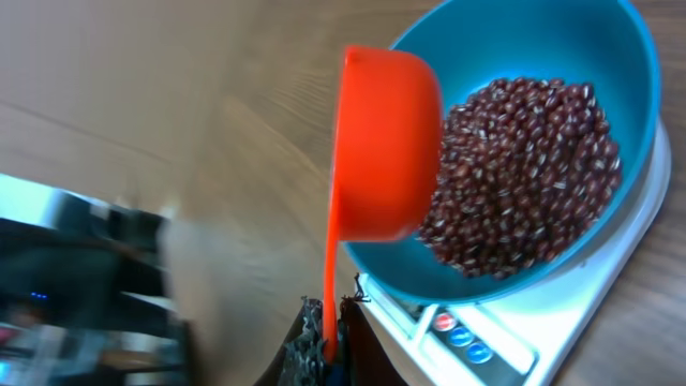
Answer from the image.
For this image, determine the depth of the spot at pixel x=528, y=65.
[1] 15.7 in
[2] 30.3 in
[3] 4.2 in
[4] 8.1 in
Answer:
[4]
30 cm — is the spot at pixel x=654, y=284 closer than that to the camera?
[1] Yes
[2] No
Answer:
[1]
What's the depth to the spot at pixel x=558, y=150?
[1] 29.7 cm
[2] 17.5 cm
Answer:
[2]
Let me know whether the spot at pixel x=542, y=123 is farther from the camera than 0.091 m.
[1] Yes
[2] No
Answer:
[1]
